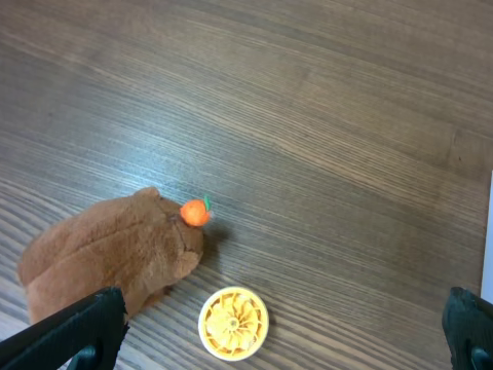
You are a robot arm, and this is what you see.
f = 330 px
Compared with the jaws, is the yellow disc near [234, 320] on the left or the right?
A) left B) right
A)
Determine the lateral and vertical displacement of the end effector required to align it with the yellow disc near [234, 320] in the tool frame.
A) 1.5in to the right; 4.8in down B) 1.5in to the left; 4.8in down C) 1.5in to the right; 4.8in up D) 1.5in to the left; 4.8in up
B)
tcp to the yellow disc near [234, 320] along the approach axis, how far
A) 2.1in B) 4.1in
B)
